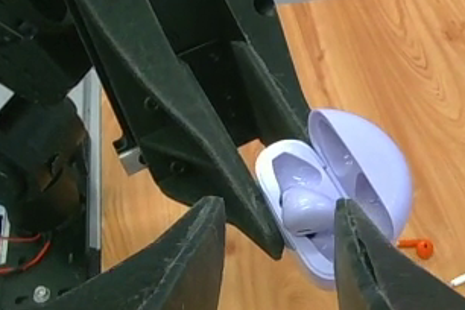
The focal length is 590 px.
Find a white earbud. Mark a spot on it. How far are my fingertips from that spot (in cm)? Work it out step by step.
Where the fingertips would meet: at (278, 214), depth ≈ 14.9 cm
White earbud: at (306, 208), depth ≈ 17.3 cm
Forward = object depth - fingertip depth = 17.3 - 14.9 = 2.4 cm
Right of the fingertips ≈ 0.7 cm
Down from the fingertips ≈ 0.2 cm
Total distance = √(forward² + right² + down²) = √(2.4² + 0.7² + 0.2²) = 2.5 cm
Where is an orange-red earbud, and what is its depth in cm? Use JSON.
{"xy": [424, 246], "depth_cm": 53.6}
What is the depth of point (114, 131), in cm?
63.5
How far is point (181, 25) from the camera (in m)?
0.23
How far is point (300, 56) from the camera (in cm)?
71.1
